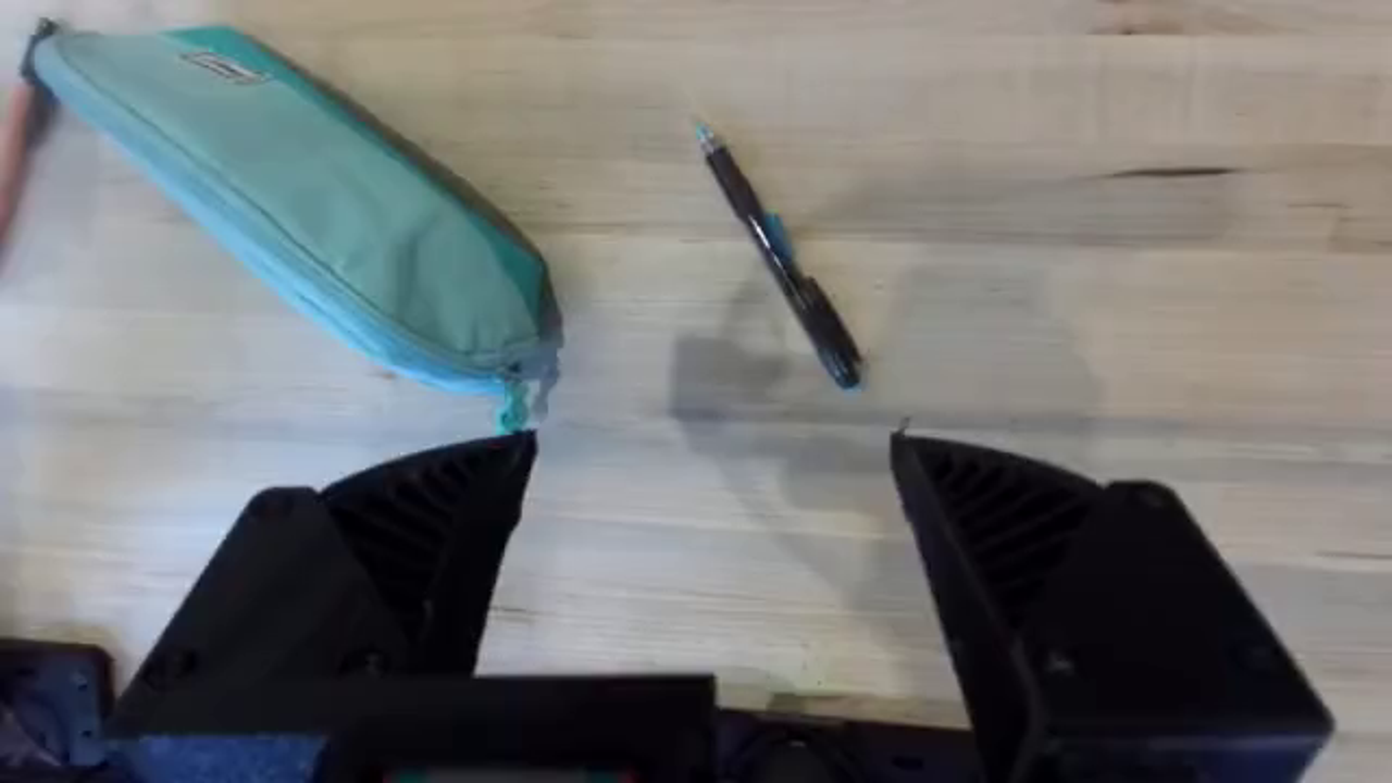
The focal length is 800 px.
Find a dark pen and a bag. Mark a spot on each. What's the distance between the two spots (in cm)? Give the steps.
Dark pen: pixel (777, 257), depth ~ 37.5 cm
Bag: pixel (283, 185), depth ~ 31.7 cm
Gap across the image ~ 20.3 cm
Depth gap = 37.5 - 31.7 = 5.8 cm
Straight-line distance = sqrt(gap across the image**2 + depth gap**2) = sqrt(20.3**2 + 5.8**2) = 21.1 cm
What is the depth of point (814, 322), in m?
0.376
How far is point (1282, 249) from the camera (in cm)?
35.6
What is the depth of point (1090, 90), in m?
0.355
